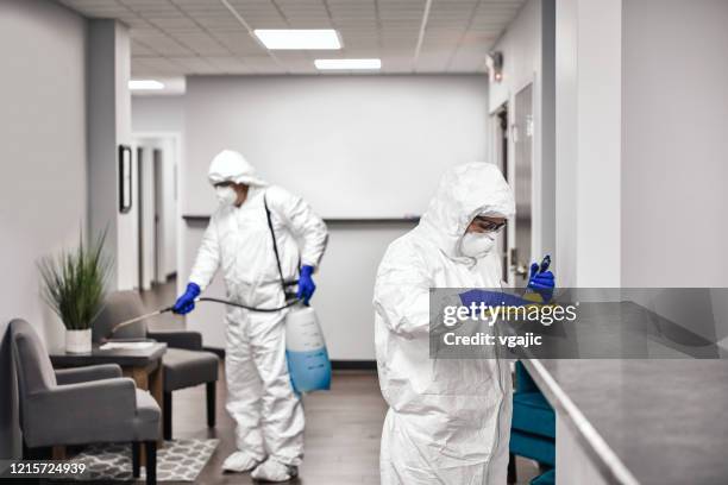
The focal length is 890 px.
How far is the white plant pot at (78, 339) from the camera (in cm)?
416.8
